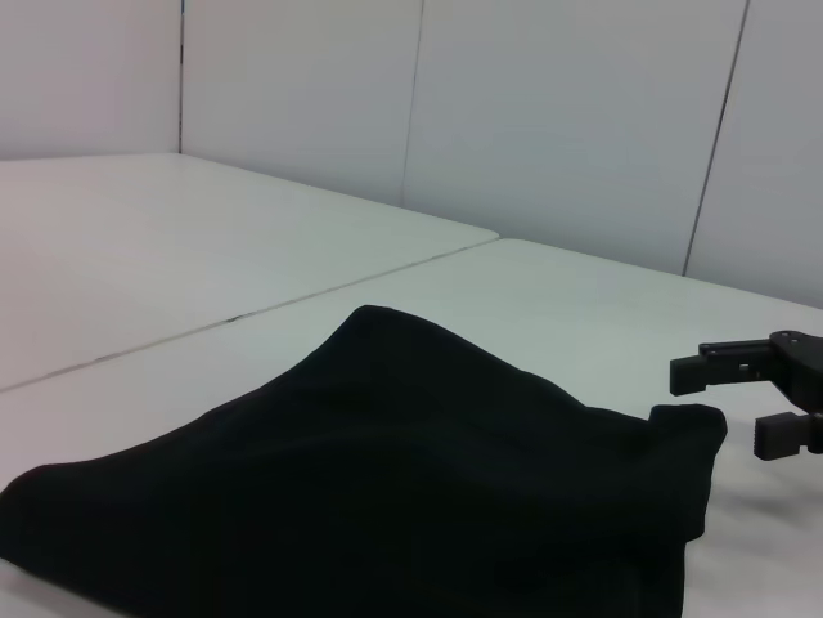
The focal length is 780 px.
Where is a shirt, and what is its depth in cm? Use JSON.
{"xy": [387, 489], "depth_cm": 34.6}
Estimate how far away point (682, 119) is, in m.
0.846
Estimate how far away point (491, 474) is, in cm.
36.9
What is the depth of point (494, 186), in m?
0.964
